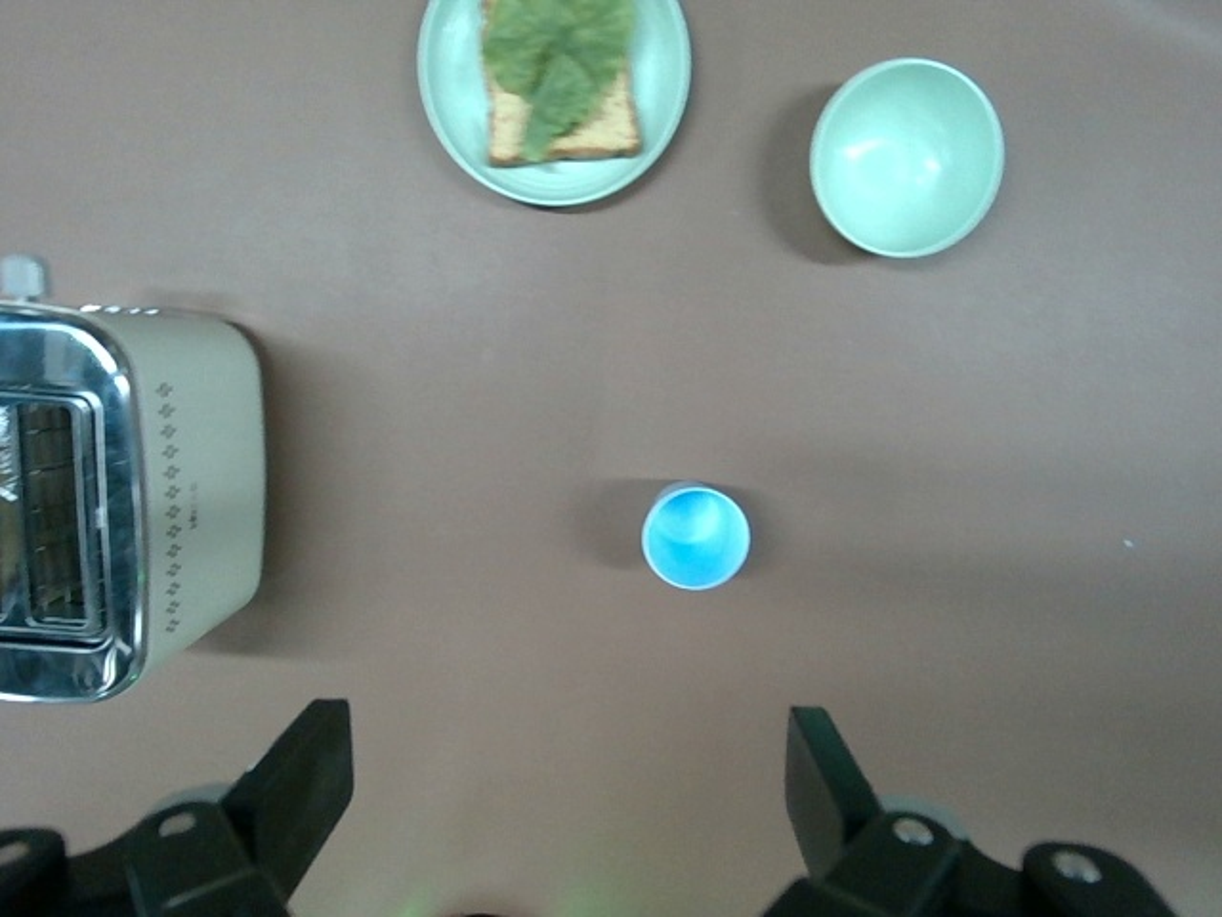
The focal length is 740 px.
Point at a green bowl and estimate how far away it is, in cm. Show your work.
Location: (905, 148)
Opposite edges: (906, 60), (906, 256)
Span in the image = 256 − 60 = 196 px
True span ≈ 13.6 cm
Depth = focal length × true span / span in the image = 740 × 13.6 / 196 = 51.3 cm
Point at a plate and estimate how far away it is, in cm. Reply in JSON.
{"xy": [447, 67], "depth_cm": 55.8}
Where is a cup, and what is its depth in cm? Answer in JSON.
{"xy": [694, 533], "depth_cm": 61.3}
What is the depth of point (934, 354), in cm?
60.2
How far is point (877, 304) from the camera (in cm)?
59.6
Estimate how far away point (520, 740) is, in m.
0.66
